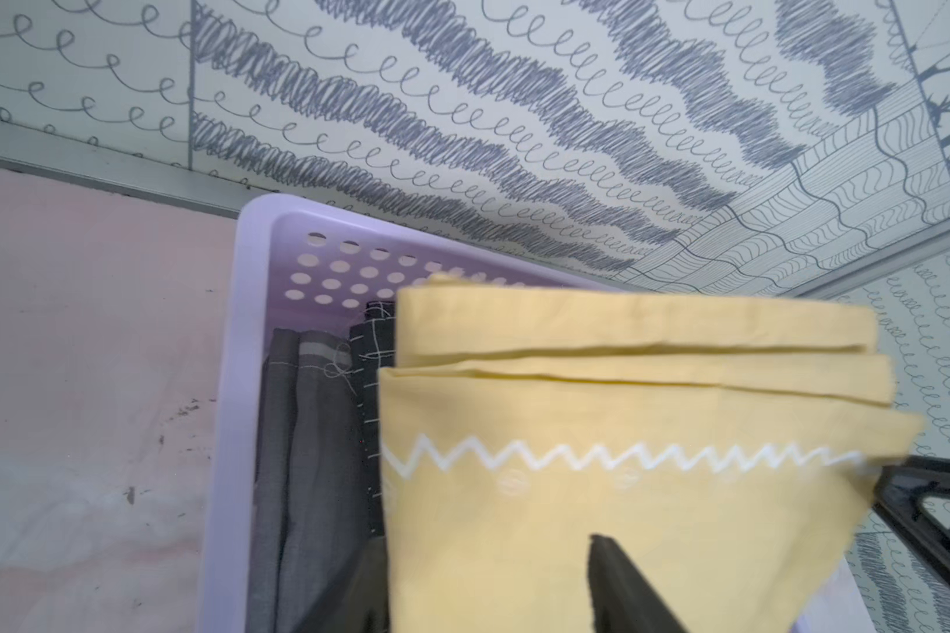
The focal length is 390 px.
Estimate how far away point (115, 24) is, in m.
0.16
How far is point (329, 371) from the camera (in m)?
0.19
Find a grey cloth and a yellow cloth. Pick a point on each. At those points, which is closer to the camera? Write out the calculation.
Grey cloth: at (328, 517), depth: about 17.1 cm
Yellow cloth: at (686, 425), depth: about 14.0 cm
Depths: 14.0 < 17.1
Answer: yellow cloth
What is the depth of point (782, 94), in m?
0.27
